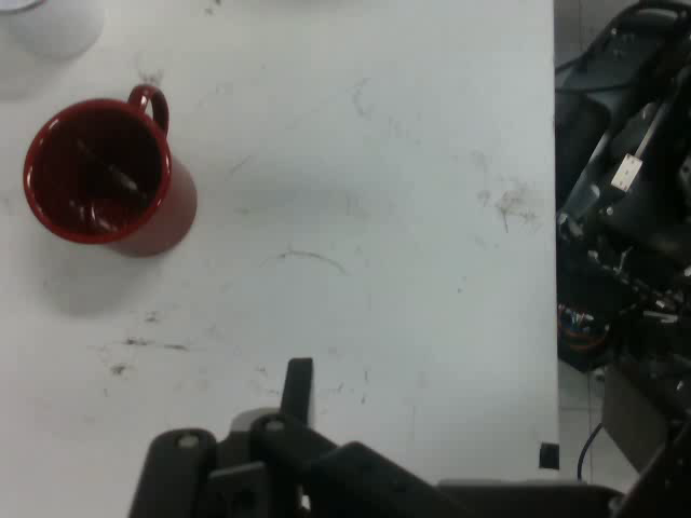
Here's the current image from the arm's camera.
Taking the surface at 265,120 as the reference, how far behind it is the surface at 620,157 in depth? In cm, please. No need to be exact.
35 cm

Need depth of the surface at 668,97 from the camera. In cm, please. No need to be exact.
82 cm

Estimate the real-world distance between the red mug located at 103,174 and the surface at 71,484. In cm, please. No need to be exact.
24 cm

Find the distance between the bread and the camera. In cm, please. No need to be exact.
I'd need a view that shows the bread, and this one doesn't.

